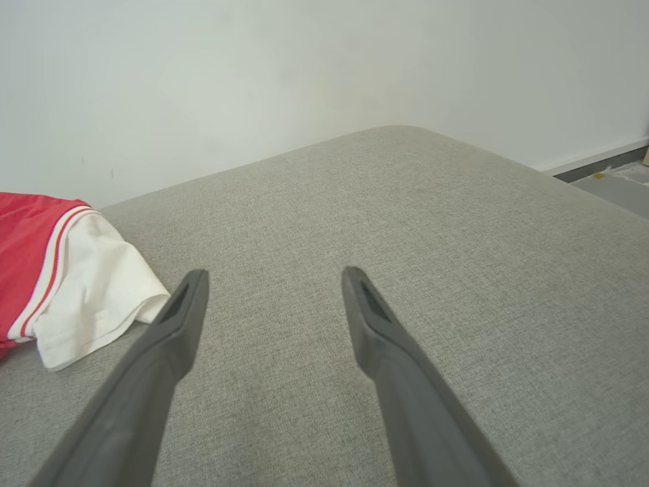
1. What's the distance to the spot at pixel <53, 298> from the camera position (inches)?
7.9 in from the camera.
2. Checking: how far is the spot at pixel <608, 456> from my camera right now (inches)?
It's about 5.6 in away.
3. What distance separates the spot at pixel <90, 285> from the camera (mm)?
Roughly 210 mm from the viewpoint.
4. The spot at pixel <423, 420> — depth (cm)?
6.5 cm, roughly.
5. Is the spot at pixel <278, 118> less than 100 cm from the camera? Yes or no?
Yes.
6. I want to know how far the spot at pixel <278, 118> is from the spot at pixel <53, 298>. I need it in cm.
Close to 50.2 cm.
